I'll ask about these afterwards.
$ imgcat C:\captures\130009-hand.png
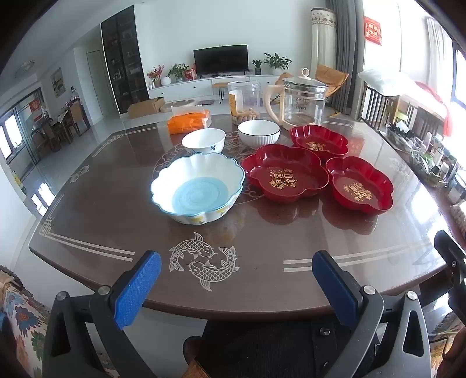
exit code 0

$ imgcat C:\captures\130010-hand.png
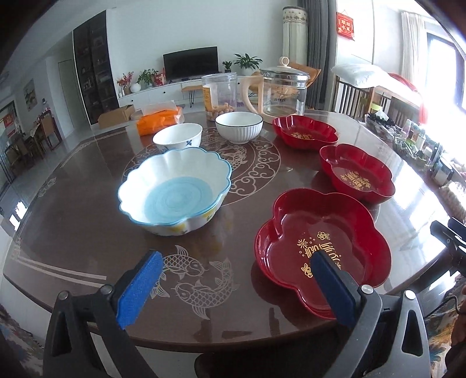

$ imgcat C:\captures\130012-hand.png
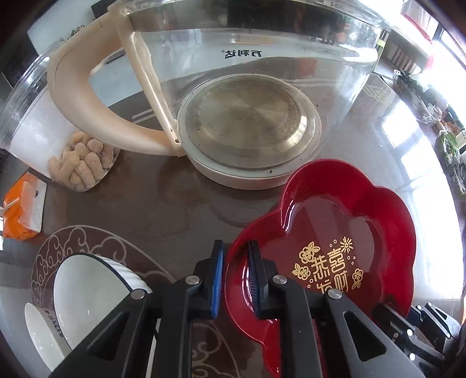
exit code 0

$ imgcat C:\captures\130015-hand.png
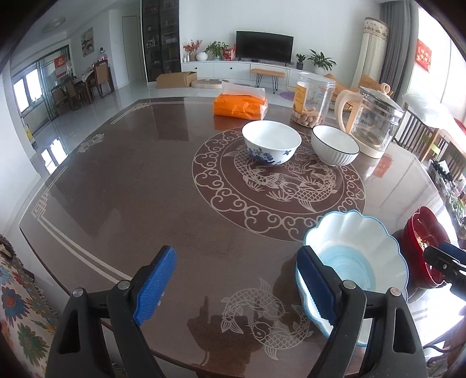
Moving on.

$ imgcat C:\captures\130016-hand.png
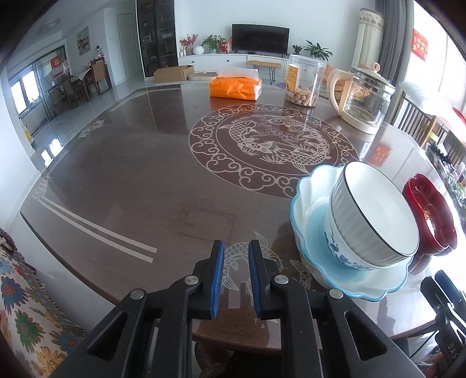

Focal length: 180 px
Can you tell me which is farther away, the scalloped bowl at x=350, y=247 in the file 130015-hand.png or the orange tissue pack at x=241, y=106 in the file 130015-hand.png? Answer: the orange tissue pack
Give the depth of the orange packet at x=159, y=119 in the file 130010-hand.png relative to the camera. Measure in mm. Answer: 481mm
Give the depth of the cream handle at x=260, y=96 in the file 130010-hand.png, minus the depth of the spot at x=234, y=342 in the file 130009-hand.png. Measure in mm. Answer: 292mm
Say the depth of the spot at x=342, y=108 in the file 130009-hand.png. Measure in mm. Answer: 2008mm
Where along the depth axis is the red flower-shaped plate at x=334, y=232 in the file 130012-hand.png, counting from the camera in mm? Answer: 140mm
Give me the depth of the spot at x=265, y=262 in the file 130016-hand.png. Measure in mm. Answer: 95mm
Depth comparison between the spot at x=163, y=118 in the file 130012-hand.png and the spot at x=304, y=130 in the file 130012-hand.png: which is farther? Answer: the spot at x=304, y=130 in the file 130012-hand.png
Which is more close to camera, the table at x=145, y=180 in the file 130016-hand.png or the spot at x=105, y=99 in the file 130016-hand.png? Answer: the table at x=145, y=180 in the file 130016-hand.png
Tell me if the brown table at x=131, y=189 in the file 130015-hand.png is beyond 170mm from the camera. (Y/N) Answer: Y
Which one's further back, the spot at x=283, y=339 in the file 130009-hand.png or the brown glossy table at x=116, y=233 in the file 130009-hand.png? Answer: the brown glossy table at x=116, y=233 in the file 130009-hand.png
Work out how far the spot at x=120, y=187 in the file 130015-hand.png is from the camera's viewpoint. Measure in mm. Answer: 293mm
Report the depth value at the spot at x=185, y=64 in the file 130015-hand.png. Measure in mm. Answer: 2262mm
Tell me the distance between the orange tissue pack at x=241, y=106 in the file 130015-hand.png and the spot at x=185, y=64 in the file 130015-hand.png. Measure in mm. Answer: 2821mm
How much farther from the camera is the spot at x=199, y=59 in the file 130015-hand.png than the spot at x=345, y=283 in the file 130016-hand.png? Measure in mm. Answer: 2049mm
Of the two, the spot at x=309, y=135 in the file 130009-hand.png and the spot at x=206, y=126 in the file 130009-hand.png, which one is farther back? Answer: the spot at x=206, y=126 in the file 130009-hand.png
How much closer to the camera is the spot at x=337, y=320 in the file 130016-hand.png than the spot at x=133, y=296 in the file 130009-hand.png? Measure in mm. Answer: 20mm
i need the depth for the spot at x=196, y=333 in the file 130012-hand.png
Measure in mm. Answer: 119mm
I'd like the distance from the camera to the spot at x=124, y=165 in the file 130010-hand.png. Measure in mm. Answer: 383mm
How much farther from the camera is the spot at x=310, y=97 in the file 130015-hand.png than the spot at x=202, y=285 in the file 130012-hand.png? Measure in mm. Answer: 324mm
